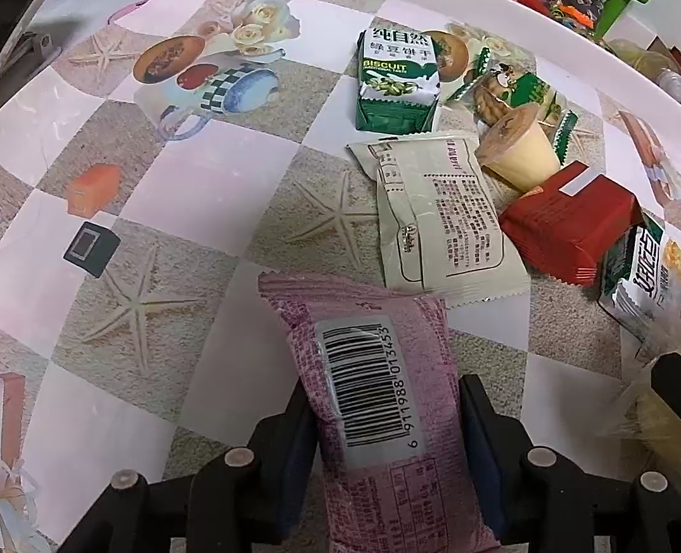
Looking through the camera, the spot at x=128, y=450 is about 0.11 meters away.
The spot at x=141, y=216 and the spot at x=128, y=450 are 0.09 meters apart.
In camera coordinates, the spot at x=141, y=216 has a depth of 0.15 meters.
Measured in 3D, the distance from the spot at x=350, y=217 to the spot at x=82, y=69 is 0.19 meters.
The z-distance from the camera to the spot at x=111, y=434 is 0.11 meters.
